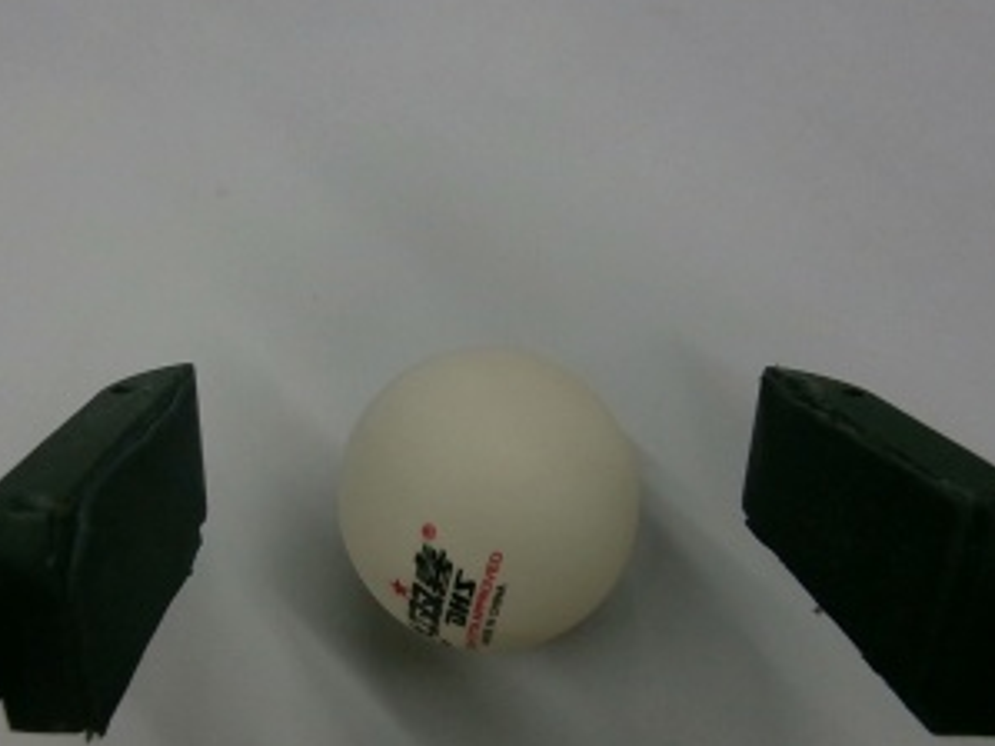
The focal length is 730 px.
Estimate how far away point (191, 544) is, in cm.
8.7
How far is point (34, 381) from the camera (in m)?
0.124
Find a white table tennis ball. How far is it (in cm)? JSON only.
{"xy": [487, 497], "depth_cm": 7.9}
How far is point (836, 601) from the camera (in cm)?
7.6
